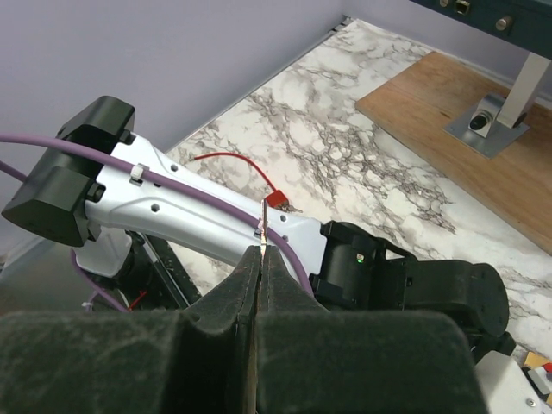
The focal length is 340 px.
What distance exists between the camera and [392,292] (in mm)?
294

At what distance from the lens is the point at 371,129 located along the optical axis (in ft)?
2.219

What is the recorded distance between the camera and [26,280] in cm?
68.3

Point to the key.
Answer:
[261,226]

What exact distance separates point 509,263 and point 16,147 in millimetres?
860

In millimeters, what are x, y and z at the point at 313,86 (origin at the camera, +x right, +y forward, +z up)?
(81, 780, 282)

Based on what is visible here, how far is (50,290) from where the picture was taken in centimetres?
65.8

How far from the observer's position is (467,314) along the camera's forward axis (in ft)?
0.816

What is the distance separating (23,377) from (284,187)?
62.8cm

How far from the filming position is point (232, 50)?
0.780m

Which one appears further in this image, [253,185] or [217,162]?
[217,162]

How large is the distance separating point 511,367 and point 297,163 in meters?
0.481

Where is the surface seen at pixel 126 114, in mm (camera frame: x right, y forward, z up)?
(-112, 249, 70)

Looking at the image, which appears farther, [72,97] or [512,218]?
[72,97]

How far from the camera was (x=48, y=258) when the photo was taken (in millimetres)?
701

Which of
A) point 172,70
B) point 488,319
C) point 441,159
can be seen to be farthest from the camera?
point 172,70

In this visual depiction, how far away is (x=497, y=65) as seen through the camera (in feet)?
2.181

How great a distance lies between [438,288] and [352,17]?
2.809ft
